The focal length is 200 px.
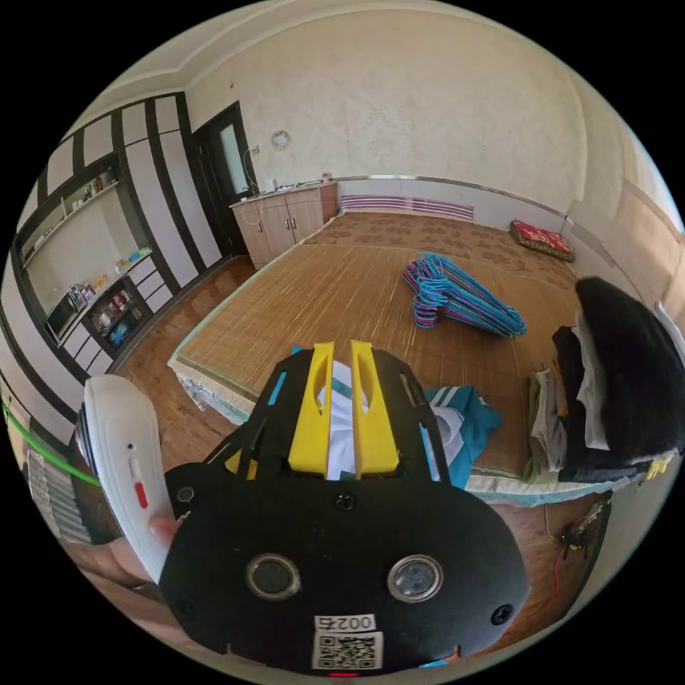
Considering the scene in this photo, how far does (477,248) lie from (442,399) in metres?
1.205

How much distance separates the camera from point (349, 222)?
156.4 cm

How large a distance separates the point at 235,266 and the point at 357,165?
230.9 centimetres

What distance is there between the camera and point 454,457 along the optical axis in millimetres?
332

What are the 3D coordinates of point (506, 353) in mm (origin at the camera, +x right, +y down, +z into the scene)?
(521, 28, 521)

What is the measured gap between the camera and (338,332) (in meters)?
0.647

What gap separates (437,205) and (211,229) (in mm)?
3166

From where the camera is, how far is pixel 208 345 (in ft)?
2.201

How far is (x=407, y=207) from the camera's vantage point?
5.336 ft

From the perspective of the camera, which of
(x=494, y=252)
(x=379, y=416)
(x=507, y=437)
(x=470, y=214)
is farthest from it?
(x=470, y=214)

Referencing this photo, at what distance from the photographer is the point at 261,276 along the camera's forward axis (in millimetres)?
1005

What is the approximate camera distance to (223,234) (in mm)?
2643

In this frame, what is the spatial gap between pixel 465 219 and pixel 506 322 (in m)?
1.679

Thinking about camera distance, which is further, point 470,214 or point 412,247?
point 470,214

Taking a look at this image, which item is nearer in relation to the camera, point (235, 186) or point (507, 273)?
point (507, 273)

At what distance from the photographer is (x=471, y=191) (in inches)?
50.98

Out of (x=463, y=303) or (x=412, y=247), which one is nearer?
(x=463, y=303)

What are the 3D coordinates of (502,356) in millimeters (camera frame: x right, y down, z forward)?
(499, 36, 516)

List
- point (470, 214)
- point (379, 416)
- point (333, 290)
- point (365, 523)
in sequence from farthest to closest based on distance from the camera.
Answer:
point (470, 214) > point (333, 290) > point (379, 416) > point (365, 523)

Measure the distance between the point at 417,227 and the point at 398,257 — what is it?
26.03 inches

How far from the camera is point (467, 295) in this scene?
50.9 cm

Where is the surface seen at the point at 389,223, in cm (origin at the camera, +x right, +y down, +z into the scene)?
(37.3, -101.1, 146.6)

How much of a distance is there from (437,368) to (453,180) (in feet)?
6.266
